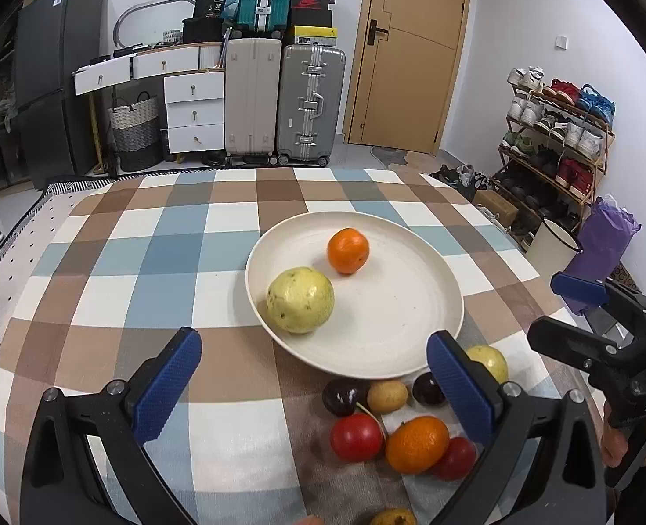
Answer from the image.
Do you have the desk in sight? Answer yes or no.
yes
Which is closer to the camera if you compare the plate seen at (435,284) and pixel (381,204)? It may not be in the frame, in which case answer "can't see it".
the plate seen at (435,284)
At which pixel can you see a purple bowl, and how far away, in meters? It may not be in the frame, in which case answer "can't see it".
can't see it
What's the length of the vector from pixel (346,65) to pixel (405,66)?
approximately 0.61 meters
